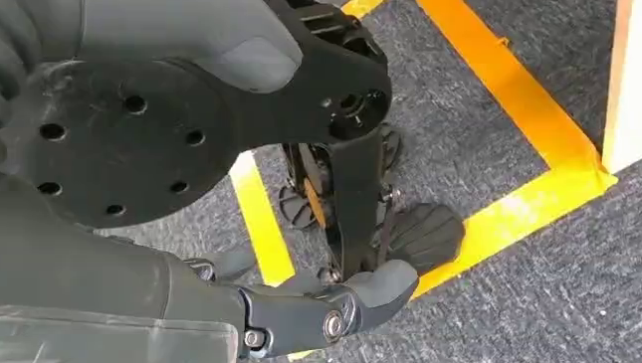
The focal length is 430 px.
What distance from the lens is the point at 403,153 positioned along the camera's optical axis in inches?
33.47

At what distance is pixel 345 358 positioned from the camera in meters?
0.76

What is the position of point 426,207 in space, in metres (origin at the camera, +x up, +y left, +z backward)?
(-0.045, -0.186, -0.779)

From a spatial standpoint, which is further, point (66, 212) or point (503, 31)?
point (503, 31)

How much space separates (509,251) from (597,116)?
26.7 cm

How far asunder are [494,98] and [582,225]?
27.1 cm

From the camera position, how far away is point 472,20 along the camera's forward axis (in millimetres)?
894

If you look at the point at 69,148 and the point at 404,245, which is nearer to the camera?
the point at 69,148

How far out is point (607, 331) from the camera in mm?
617

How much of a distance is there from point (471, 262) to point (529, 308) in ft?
0.35

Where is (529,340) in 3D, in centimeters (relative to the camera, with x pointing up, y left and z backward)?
(-23.3, -30.4, -65.2)

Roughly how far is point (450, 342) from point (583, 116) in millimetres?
432

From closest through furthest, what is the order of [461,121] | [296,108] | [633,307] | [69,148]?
1. [69,148]
2. [296,108]
3. [633,307]
4. [461,121]

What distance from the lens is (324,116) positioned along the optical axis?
328 millimetres

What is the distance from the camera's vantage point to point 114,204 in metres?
0.21

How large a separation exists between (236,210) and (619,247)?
2.362 feet

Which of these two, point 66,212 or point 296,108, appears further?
point 296,108

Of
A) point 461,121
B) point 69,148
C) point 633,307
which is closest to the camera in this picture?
point 69,148

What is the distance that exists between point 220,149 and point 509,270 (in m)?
0.61

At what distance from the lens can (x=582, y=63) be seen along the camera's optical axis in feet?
2.49

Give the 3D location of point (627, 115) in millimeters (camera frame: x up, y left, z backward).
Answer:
(73, -339, -485)

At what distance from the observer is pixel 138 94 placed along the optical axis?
0.565 feet

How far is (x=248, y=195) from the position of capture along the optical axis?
3.268 feet
